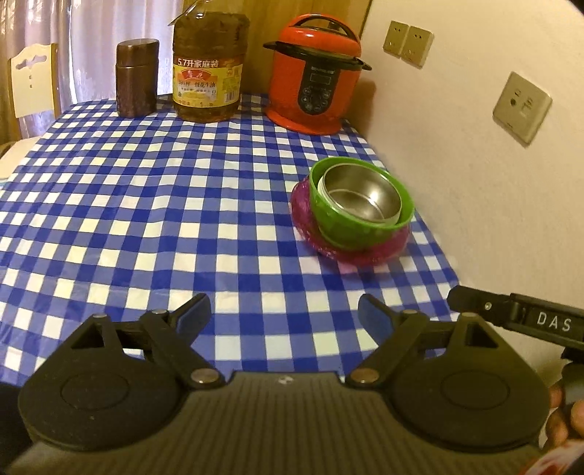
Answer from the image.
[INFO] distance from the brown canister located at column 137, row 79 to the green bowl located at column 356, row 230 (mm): 598
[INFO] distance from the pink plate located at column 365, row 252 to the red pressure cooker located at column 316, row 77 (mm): 391
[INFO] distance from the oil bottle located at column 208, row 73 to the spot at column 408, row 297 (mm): 562
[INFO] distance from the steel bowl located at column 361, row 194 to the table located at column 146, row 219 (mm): 325
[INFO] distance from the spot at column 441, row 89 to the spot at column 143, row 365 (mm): 572
